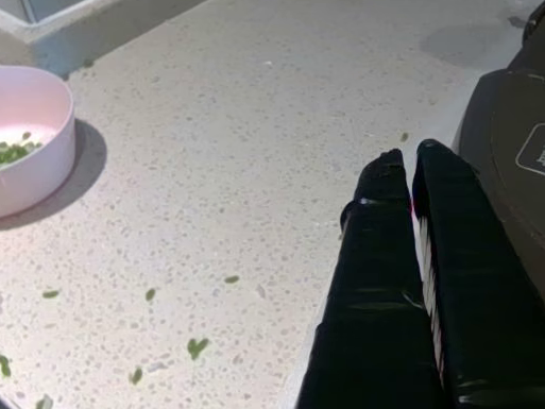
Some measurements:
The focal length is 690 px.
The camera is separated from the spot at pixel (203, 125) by 20.1 in.
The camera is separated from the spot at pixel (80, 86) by 22.0 in.
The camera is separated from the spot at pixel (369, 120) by 19.6 in.
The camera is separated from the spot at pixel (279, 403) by 13.4 in.
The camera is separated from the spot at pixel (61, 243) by 17.2 in.
